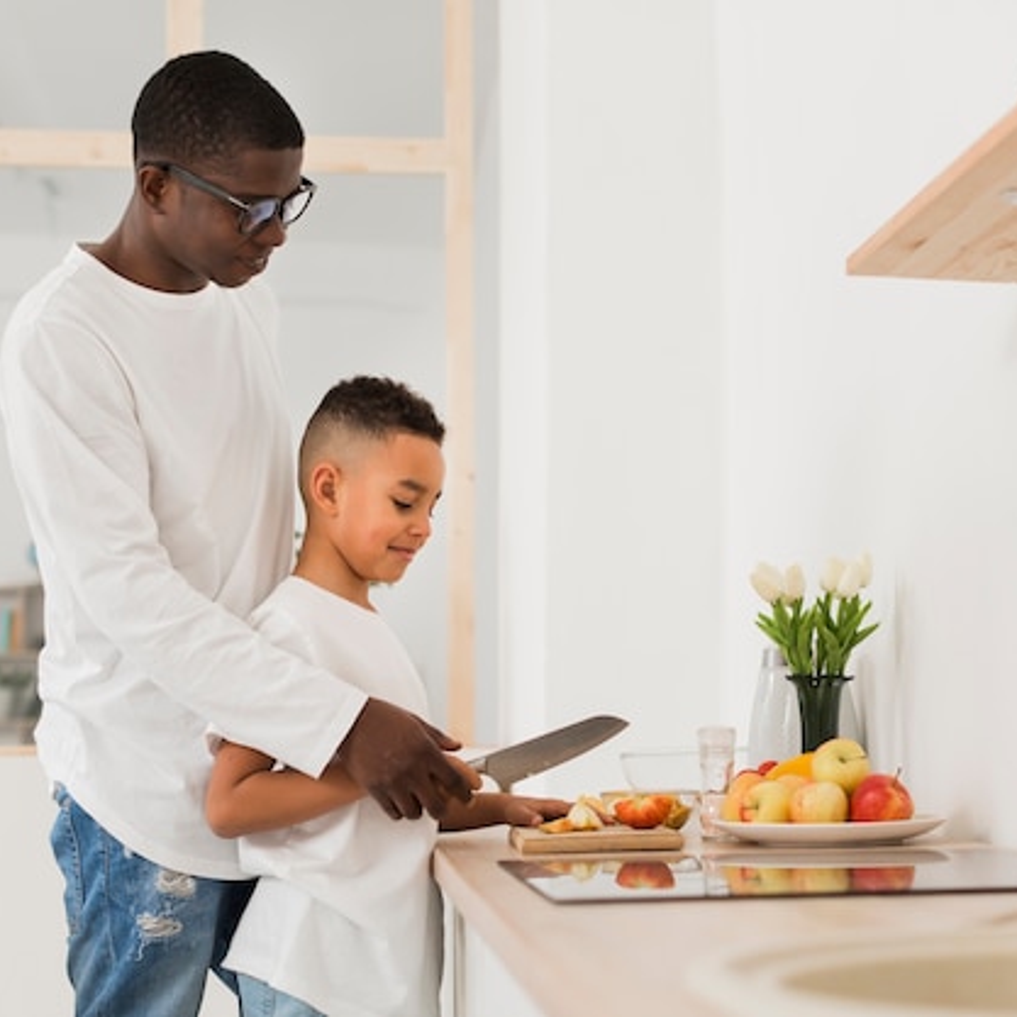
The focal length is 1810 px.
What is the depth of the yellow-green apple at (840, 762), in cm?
183.5
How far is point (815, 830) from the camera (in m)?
1.76
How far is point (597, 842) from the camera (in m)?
1.83
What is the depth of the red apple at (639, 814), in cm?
190.5
